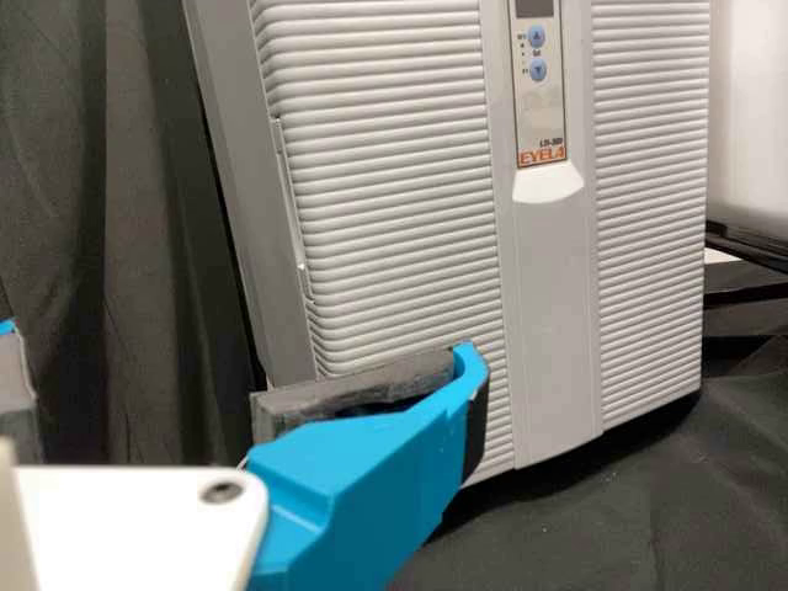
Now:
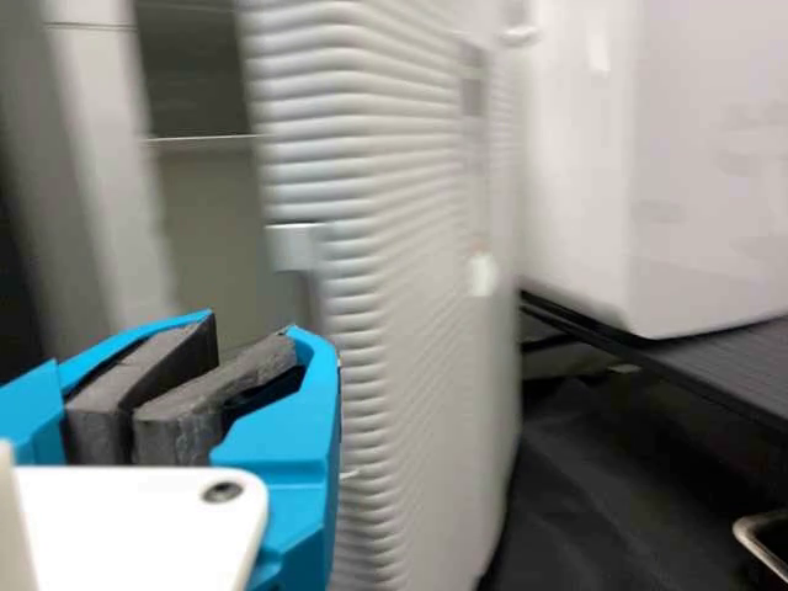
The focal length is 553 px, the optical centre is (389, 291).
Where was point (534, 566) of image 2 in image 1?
[716, 525]
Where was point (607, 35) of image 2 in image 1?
out of view
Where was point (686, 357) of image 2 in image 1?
out of view
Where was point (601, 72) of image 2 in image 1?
out of view
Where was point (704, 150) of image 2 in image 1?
out of view
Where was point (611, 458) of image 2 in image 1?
out of view
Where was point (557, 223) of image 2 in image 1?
[767, 133]
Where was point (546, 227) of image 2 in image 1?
[752, 140]
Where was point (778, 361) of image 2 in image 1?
out of view
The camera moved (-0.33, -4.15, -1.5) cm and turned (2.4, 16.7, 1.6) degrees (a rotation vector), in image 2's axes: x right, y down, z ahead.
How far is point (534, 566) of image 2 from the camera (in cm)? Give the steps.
Same point in image 1: (716, 525)
Lens distortion: small
With the camera's turn undone = (716, 525) rotated by (-2.4, -16.7, -1.6) degrees = (535, 518)
Disparity in y = 518 - 566 = -48 px
Pixels from centre = 518 - 291 = 227 px
Depth = (focal length · move down - pixels from centre · move ahead) / disparity = (553 · (-4.15) - 227 · (-1.5)) / (-48) = (-2294.95 - (-340.5)) / (-48) = -1954.45 / (-48) = 40.7 cm
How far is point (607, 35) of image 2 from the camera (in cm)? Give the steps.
Same point in image 1: out of view, so can't triangulate
Depth by eye ≈ 37.4 cm
